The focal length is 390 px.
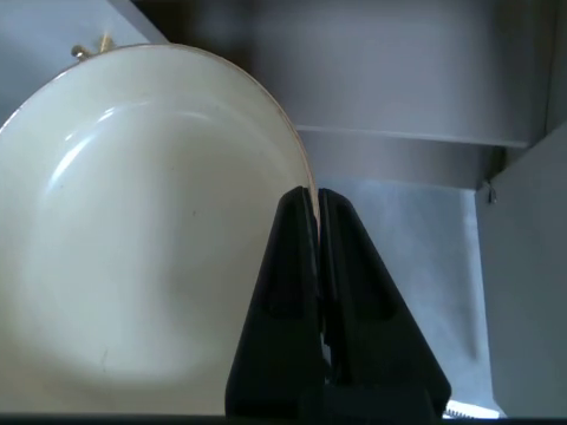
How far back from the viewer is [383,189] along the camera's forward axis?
85.0 centimetres

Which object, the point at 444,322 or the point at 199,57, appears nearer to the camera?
the point at 199,57

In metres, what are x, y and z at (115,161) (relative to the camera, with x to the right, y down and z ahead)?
(-0.073, -0.022, 0.168)

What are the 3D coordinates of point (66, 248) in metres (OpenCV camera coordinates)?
(-0.094, 0.016, 0.167)

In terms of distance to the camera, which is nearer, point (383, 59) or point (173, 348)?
point (173, 348)

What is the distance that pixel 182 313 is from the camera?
0.157 m

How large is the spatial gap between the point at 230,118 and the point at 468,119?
1.303ft

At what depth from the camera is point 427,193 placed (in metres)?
0.823

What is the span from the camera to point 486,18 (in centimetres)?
47.1

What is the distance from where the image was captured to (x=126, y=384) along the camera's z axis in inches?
5.87

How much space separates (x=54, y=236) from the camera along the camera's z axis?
6.57 inches

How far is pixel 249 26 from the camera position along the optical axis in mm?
554

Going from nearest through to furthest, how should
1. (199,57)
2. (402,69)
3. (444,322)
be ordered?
1. (199,57)
2. (402,69)
3. (444,322)

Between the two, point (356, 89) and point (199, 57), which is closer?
point (199, 57)

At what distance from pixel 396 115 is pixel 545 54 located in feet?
0.584

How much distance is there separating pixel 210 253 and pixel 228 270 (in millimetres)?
11

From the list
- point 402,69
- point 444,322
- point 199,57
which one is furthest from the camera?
point 444,322

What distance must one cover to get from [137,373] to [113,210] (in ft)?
0.224

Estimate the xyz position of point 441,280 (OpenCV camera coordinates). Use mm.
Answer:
(328, 141, 797)

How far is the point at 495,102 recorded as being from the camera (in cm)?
45.2

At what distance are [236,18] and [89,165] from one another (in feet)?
1.546

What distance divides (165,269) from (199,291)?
0.017 metres

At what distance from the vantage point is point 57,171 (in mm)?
168
